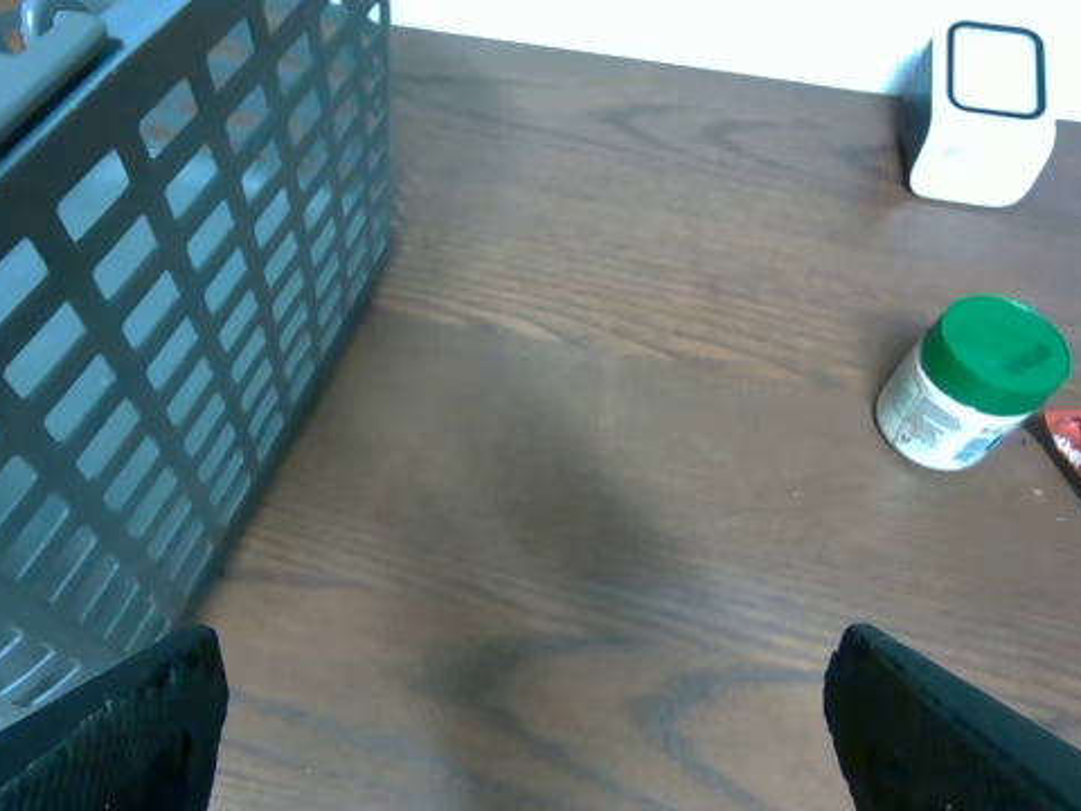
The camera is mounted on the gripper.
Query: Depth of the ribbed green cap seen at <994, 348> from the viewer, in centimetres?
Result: 37.2 centimetres.
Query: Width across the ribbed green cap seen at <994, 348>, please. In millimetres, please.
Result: 62 millimetres.
